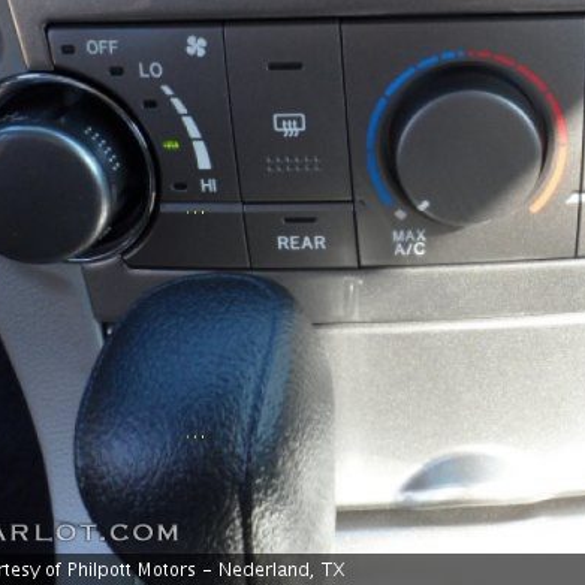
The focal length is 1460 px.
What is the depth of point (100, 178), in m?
0.40
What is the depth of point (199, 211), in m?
0.43
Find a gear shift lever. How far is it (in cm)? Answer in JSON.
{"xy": [210, 422], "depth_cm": 35.2}
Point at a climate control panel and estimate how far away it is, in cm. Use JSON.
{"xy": [455, 132], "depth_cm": 40.2}
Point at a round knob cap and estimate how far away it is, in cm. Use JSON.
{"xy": [53, 172], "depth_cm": 39.8}
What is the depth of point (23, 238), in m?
0.40
